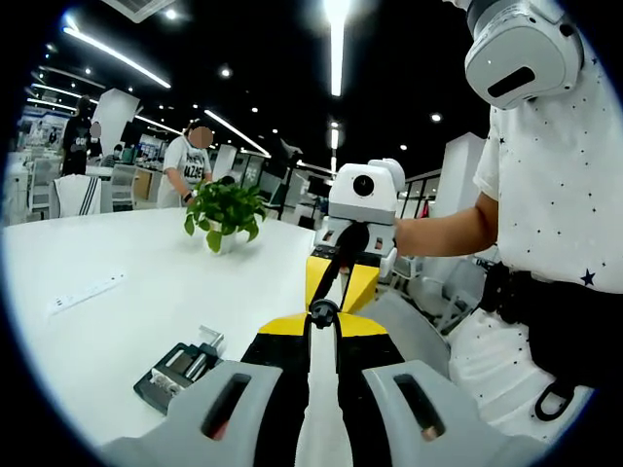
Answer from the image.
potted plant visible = yes
